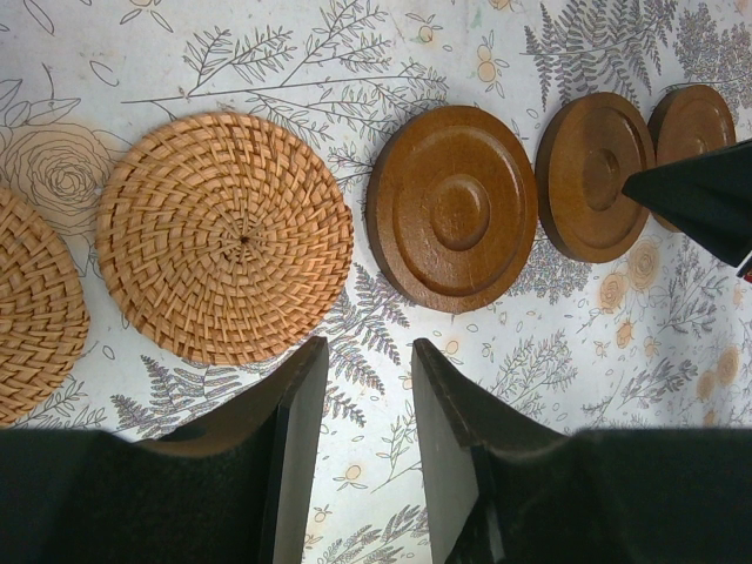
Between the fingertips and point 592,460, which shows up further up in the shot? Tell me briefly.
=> The fingertips are further up in the shot.
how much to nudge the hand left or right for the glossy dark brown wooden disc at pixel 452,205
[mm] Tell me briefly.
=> Something like 44mm right.
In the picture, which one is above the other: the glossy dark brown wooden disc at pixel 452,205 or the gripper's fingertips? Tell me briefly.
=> The glossy dark brown wooden disc at pixel 452,205 appears above the gripper's fingertips in the picture.
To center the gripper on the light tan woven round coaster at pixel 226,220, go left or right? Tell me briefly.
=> That's left.
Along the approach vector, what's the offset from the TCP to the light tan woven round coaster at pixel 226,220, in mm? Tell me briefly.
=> Approx. 64mm.
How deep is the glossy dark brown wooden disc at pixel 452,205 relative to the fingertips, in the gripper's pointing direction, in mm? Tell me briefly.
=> Looks like 111mm.
